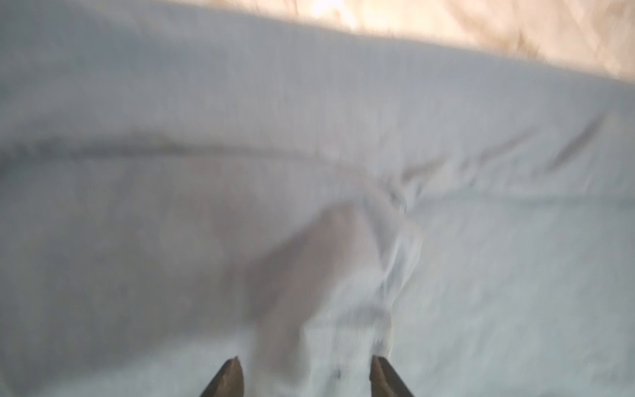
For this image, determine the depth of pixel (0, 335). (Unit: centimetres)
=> 10.7
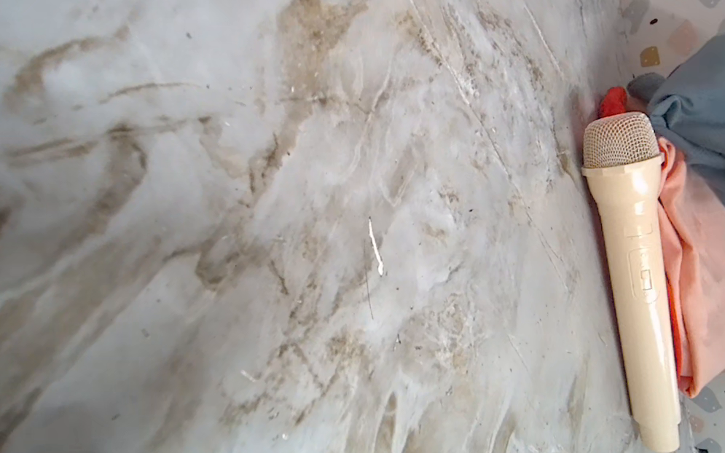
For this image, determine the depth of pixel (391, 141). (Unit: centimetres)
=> 18.7
